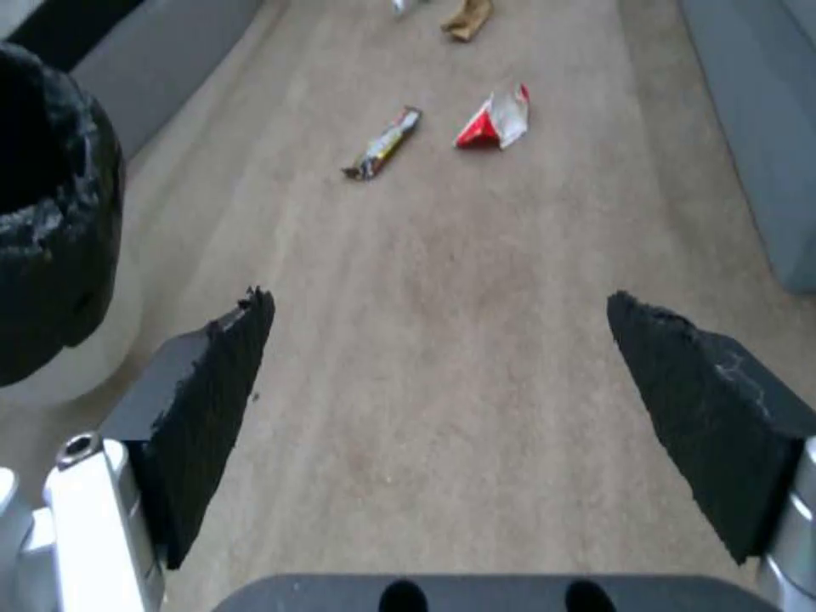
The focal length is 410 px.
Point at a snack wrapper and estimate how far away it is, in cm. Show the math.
Position in the image: (382, 144)
Edge pixels: (352, 178), (421, 111)
Apparent size = √((421 - 352)² + (178 - 111)²) = 96 px
Real size ≈ 18.1 cm
Distance from the camera = focal length · real size / apparent size = 410 · 18.1 / 96 = 77.3 cm
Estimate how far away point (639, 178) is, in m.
0.644
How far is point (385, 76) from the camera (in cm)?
97.8
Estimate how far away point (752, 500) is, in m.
0.078
